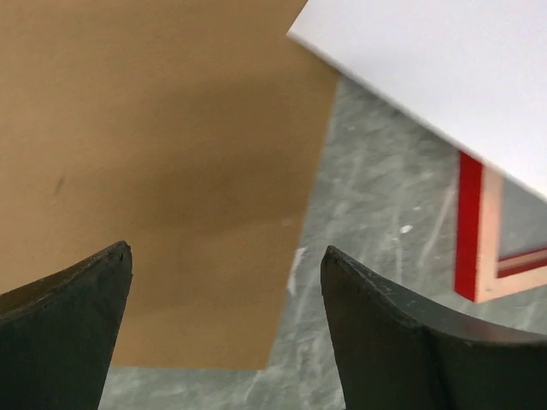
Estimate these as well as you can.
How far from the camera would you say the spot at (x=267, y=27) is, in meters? 0.194 m
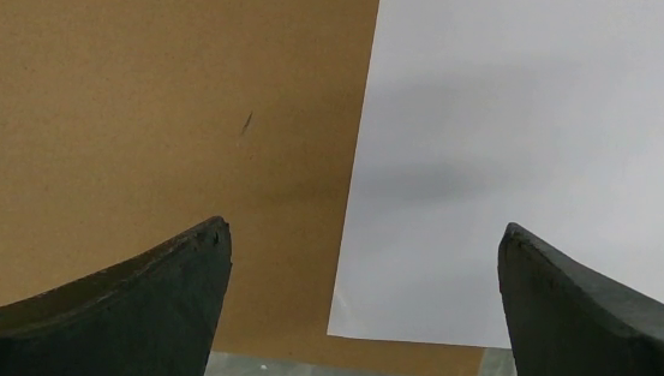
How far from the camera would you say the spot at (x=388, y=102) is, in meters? 0.231 m
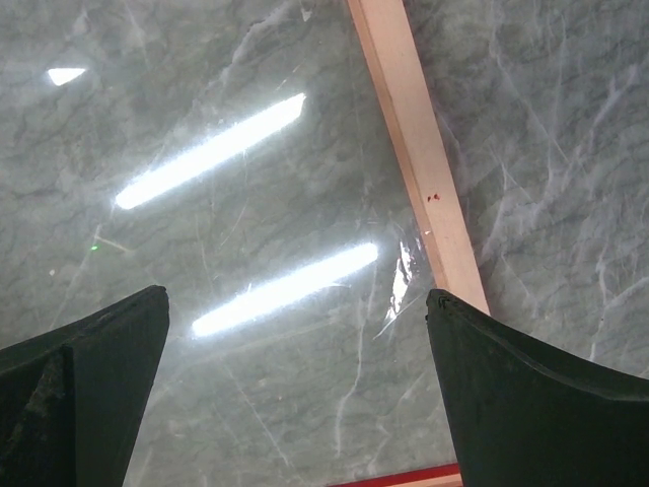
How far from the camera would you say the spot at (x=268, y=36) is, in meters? 0.198 m
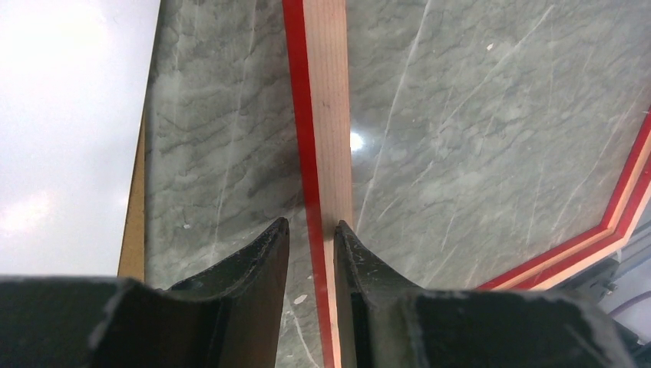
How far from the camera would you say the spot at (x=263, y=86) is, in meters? 0.130 m
